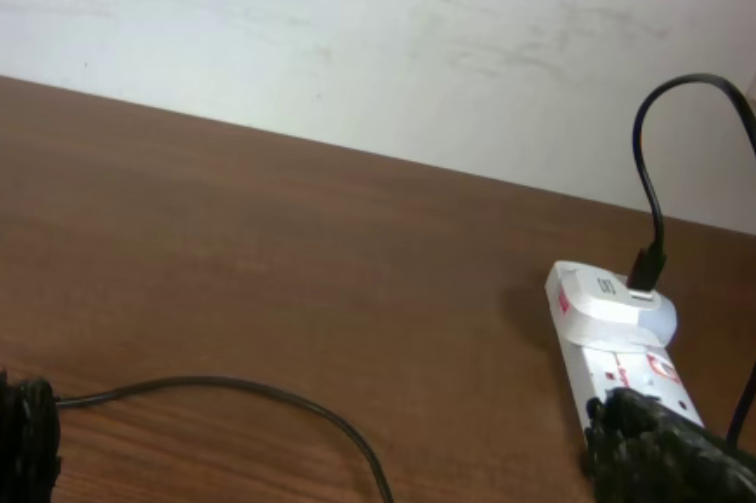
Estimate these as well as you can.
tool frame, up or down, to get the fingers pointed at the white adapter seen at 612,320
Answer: Down.
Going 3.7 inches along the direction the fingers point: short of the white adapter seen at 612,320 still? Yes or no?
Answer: Yes.
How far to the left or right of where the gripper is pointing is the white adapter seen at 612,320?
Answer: 6.6 inches right.
